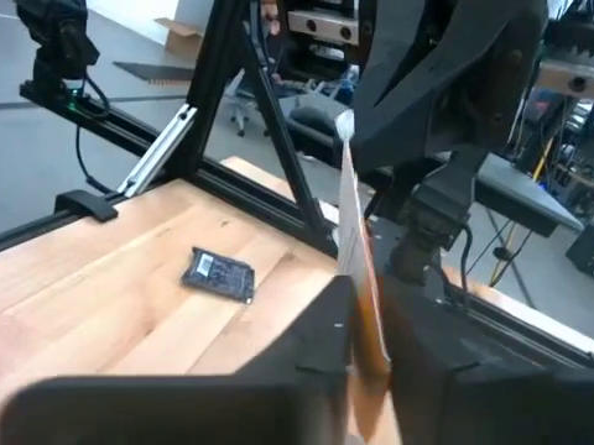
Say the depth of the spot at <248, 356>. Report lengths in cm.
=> 36.5
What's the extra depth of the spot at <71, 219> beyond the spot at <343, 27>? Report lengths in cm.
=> 25.1
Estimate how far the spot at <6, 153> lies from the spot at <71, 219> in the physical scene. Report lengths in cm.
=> 194.9
